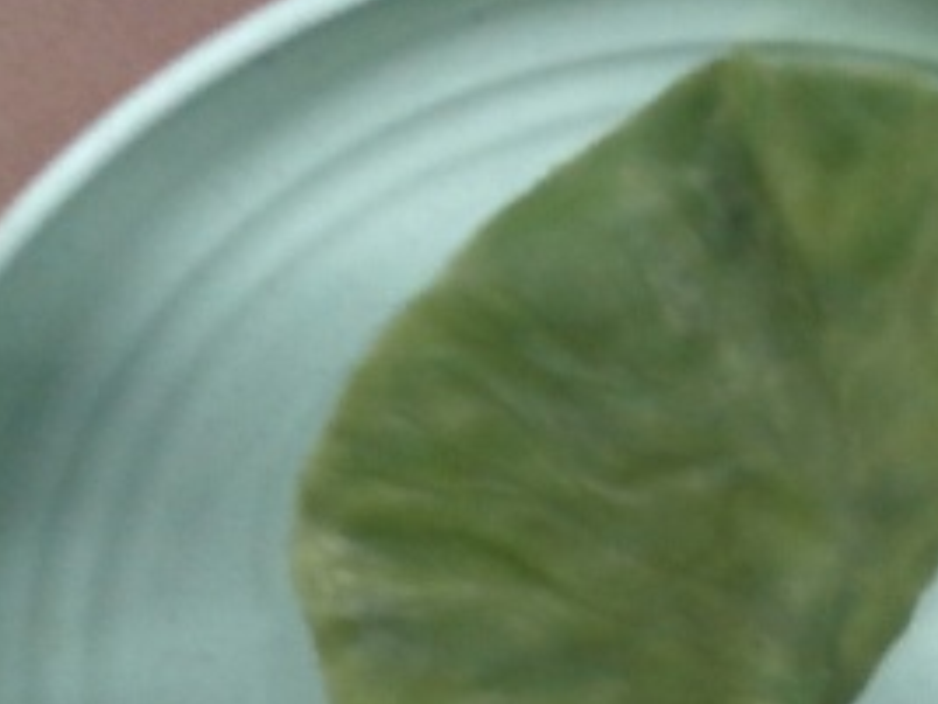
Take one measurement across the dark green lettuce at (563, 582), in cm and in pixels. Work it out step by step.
True span ~ 6.1 cm
Edge pixels: (304, 500), (867, 679)
Apparent span = sqrt((867 - 304)**2 + (679 - 500)**2) = 591 px
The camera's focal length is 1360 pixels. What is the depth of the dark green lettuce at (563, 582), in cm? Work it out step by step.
Distance from the camera = focal length * true span / apparent span = 1360 * 6.1 / 591 = 14.0 cm
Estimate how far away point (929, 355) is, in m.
0.129
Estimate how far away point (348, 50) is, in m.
0.123
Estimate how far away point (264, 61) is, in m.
0.119
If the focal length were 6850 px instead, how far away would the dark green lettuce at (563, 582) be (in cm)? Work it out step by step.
Distance from the camera = focal length * true span / apparent span = 6850 * 6.1 / 591 = 70.7 cm
